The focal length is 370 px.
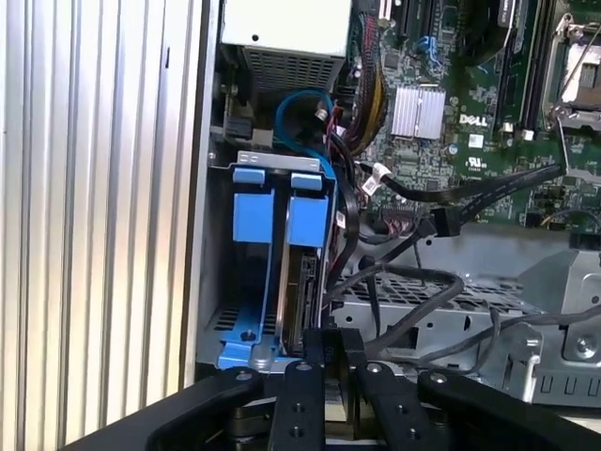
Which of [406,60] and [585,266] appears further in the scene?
[406,60]

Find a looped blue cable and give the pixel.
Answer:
[300,102]

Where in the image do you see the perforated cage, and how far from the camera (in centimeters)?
(444,318), 27.3 centimeters

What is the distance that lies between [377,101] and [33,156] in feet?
1.02

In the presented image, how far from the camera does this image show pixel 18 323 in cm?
35.4

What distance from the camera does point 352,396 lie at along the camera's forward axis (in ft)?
0.39

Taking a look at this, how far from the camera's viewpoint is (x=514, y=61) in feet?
1.03

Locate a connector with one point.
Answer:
(442,224)

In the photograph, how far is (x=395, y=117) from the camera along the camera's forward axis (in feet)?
1.06

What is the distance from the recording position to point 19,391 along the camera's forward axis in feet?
1.19

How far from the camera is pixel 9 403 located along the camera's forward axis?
36.2 cm

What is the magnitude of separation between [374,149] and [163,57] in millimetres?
209

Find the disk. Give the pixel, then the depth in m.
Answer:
[306, 281], 0.211 m

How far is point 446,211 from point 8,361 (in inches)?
16.55

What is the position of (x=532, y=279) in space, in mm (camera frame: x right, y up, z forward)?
(195, -42, 310)

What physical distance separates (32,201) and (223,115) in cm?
25.0

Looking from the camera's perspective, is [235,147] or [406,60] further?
[406,60]

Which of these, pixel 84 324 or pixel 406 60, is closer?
pixel 406 60

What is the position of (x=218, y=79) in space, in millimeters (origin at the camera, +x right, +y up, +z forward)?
(-43, 78, 192)

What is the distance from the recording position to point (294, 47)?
0.18m

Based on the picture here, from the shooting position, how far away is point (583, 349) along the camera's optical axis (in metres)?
0.28
